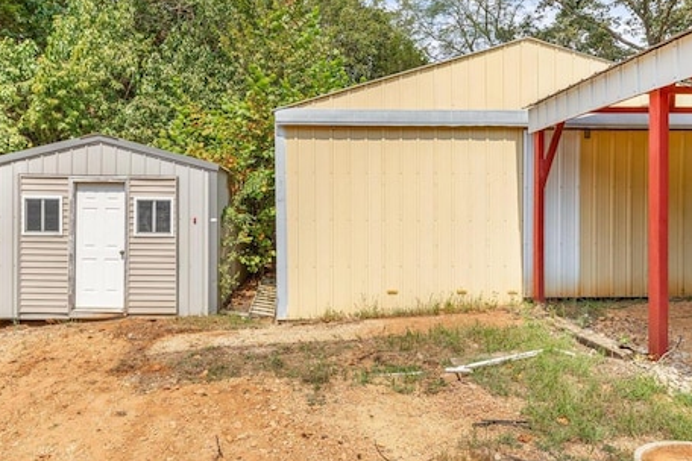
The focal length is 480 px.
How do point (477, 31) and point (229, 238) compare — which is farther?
point (477, 31)

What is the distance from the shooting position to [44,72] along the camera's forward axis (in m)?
8.58

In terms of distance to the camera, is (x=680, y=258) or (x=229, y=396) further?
(x=680, y=258)

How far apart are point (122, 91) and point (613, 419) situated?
11873 millimetres

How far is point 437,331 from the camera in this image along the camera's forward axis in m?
5.11

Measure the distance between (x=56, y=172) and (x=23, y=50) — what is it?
178 inches

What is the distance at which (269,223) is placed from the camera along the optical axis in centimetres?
822

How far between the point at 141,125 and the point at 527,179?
8410mm

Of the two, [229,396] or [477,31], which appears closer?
[229,396]

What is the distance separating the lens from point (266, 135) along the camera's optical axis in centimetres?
887

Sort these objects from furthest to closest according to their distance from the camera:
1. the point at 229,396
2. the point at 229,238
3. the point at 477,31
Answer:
the point at 477,31
the point at 229,238
the point at 229,396

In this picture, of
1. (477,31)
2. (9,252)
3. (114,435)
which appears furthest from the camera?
(477,31)

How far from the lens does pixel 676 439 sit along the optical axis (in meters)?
3.02

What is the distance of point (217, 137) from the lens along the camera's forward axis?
30.4 ft

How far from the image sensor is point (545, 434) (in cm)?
302

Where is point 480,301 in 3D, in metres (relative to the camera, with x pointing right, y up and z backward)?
(1.72, -0.91, -6.45)

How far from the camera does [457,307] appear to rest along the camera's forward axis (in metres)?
6.36

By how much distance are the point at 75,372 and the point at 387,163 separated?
14.0 ft

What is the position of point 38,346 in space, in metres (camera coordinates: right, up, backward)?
(-3.40, -1.28, -5.07)

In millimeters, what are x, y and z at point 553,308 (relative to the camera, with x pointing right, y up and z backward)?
(2591, -986, -6363)

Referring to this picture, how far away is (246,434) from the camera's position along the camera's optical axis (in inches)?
117

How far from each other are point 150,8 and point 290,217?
9.15 m

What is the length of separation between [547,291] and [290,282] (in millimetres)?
3452
